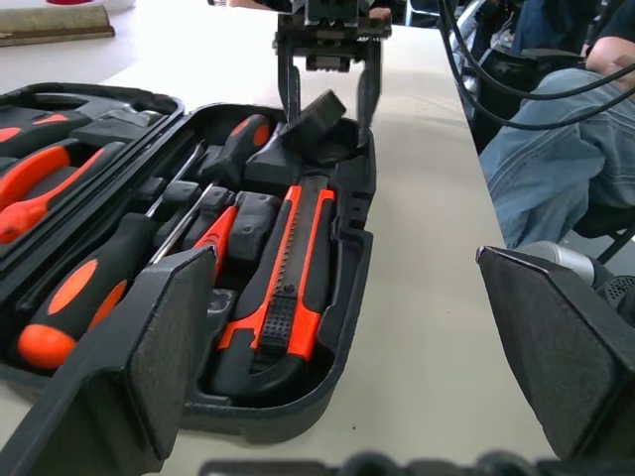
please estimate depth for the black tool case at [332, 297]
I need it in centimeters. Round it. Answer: 17 centimeters
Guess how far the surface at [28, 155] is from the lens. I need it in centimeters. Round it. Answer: 25 centimeters
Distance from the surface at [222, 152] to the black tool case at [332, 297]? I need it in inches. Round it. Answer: 5 inches
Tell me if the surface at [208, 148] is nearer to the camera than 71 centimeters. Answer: yes
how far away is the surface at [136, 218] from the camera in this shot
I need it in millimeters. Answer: 203 millimeters
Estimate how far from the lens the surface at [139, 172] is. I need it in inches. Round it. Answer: 9 inches
